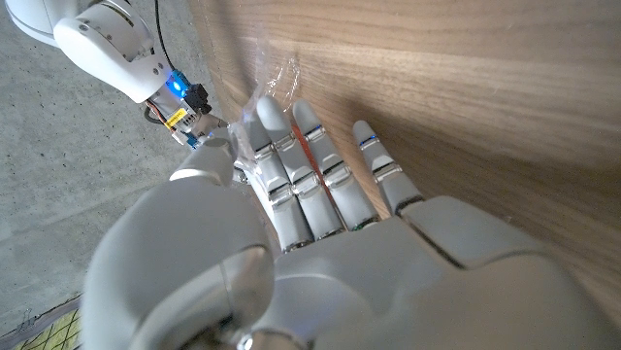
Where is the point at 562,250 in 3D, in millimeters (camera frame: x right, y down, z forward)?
(117, 29, 98)

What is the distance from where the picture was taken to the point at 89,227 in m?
0.87

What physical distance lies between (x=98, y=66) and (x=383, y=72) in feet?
1.12

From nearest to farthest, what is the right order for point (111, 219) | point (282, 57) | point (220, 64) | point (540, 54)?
point (540, 54)
point (282, 57)
point (220, 64)
point (111, 219)

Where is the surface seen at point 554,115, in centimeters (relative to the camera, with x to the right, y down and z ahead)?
(9.9, -2.4, 8.6)

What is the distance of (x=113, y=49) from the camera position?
0.27 meters

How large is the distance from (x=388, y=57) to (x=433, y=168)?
0.07m

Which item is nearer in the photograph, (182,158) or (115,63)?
(115,63)

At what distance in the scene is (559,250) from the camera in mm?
99

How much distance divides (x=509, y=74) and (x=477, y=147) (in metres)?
0.03

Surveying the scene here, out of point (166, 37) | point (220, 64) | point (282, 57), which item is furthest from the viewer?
point (166, 37)

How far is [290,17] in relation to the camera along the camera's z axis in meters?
0.22

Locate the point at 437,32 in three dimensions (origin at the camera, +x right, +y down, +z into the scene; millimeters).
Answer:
(68, -71, 112)

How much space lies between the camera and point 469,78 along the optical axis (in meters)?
0.11

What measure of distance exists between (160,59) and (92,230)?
36.98 inches

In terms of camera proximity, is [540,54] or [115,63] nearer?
[540,54]

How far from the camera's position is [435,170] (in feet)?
0.46

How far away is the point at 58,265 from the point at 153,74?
3.502ft

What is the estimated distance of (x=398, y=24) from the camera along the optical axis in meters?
0.13

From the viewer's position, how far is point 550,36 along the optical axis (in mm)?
80

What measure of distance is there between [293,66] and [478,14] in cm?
18.9

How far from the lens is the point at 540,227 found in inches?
4.03

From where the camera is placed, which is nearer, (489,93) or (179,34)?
(489,93)
